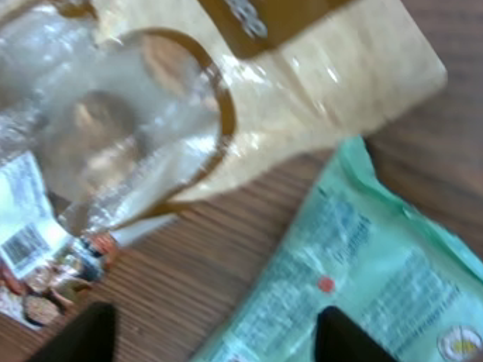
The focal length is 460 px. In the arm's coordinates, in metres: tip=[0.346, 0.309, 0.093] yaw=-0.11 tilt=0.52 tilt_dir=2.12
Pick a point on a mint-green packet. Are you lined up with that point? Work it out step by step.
Mint-green packet: pixel (368, 259)
Going straight down, the gripper lands at: (289, 250)
Gap right in the image ≈ 0.028 m
Gap up in the image ≈ 0.000 m
Image right, in the arm's axes = (cos(yaw), sin(yaw)) = (cos(-0.11), sin(-0.11)) = (0.994, -0.110)
Image up, in the arm's axes = (-sin(yaw), cos(yaw)) = (0.110, 0.994)
Move = gap right × image right + gap up × image up = 0.028 × (0.994, -0.110) + 0.000 × (0.110, 0.994) = (0.028, -0.003) m
Target = tip + move = (0.346, 0.309) + (0.028, -0.003) = (0.374, 0.306) m
Length of the move = √(0.028² + (-0.003)²) = 0.028 m
Lined up (within 0.02 m)? 0.028 ≥ 0.02, so no
